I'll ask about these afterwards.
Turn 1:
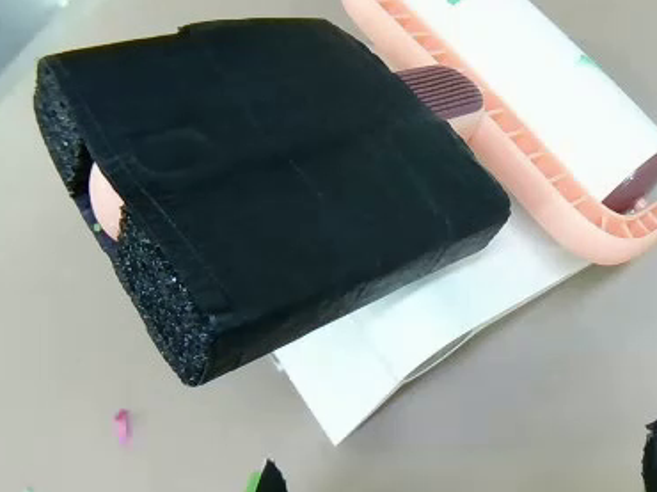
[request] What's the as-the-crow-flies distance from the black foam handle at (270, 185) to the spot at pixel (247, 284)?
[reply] 25 millimeters
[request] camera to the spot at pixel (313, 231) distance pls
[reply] 121 millimeters
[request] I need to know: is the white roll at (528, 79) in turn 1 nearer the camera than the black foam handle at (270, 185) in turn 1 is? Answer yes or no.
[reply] No
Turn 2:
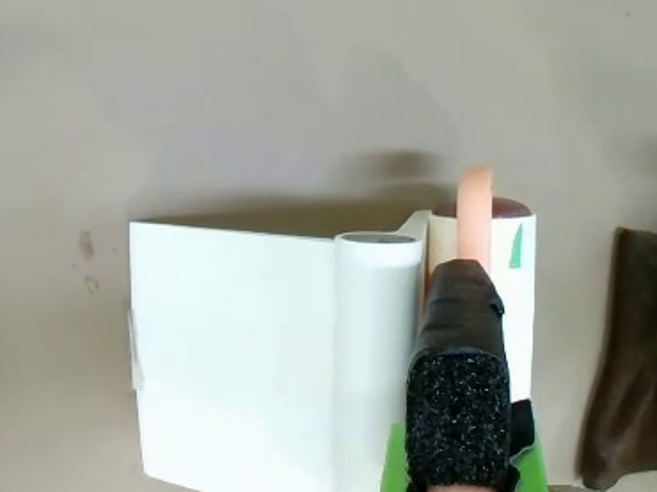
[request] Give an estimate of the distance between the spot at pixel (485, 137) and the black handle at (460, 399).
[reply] 205 millimeters
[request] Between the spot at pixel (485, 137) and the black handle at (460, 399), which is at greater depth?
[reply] The spot at pixel (485, 137)
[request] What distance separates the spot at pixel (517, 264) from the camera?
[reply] 239 millimeters
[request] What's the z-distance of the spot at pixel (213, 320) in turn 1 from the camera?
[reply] 101 millimeters
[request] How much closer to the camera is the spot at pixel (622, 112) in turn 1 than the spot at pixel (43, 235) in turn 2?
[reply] 38 millimeters
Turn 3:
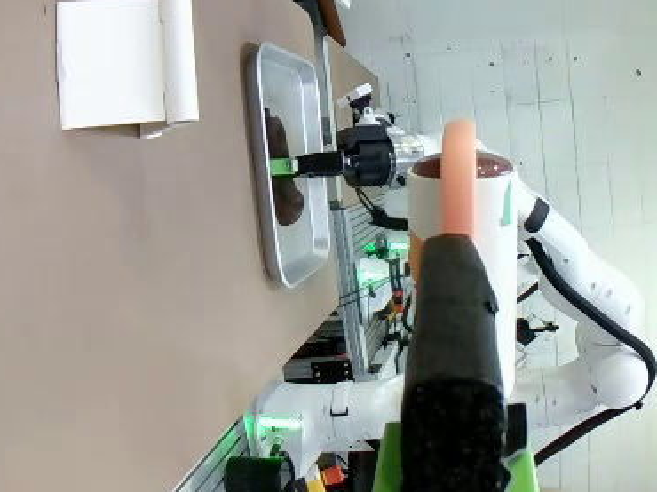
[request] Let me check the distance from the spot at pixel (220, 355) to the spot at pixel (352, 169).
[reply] 345 millimeters
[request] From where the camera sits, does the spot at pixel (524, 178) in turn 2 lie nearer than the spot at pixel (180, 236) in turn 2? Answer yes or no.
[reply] No
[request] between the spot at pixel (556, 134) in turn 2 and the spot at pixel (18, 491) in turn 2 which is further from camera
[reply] The spot at pixel (556, 134) in turn 2
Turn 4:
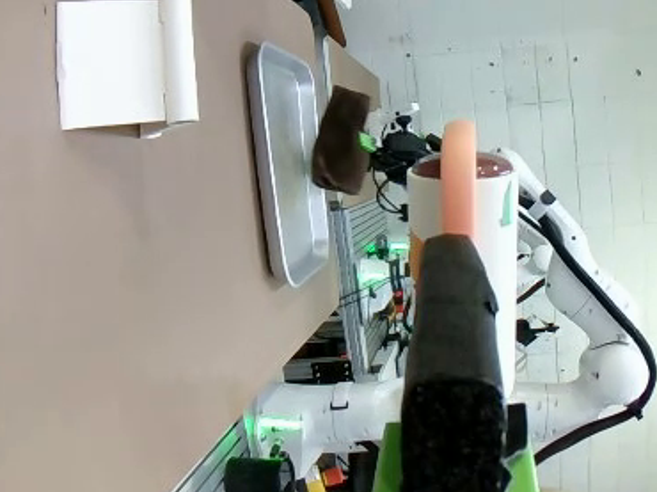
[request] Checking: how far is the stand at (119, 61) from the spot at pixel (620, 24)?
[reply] 3735 millimeters
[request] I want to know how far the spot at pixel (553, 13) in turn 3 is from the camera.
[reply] 3552 millimeters
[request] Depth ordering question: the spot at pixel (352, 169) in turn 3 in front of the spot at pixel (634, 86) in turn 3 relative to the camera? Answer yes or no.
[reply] Yes
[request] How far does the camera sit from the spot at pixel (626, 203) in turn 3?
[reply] 3642 millimeters
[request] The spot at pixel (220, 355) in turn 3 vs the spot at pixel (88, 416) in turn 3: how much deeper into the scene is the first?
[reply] 260 millimeters
